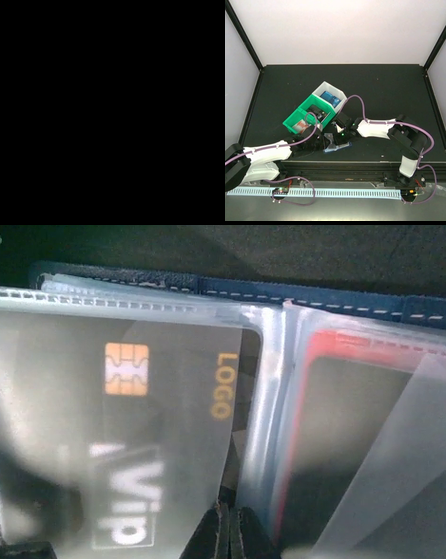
**Question:** The spot at x=408, y=294 and the spot at x=165, y=474: which of them is farther from the lens?
**Answer:** The spot at x=165, y=474

**Question:** Estimate how far from the lens the spot at x=157, y=340 is. Give it in millimeters.
**Answer:** About 85 mm

**Question:** Could you work out the distance between the spot at x=165, y=474 and the red-edged card at pixel x=300, y=407 (millimeters)?
**Answer:** About 38 mm

**Question:** Tell me the distance between the black card at pixel x=110, y=444 and the spot at x=99, y=438. Give it in millimeters.
**Answer:** About 3 mm

**Question:** The spot at x=419, y=386 and the spot at x=178, y=460: distance (millimeters)?
**Answer:** About 57 mm

**Question:** Give me the range from the camera to the red-edged card at pixel x=300, y=407. Give it in millimeters.
**Answer:** About 82 mm

**Question:** distance from camera to the black card at pixel x=110, y=444 (millimeters)?
**Answer:** About 92 mm

**Question:** Is the spot at x=419, y=386 less than 48 mm away from where the picture was taken? (yes/no)
**Answer:** No

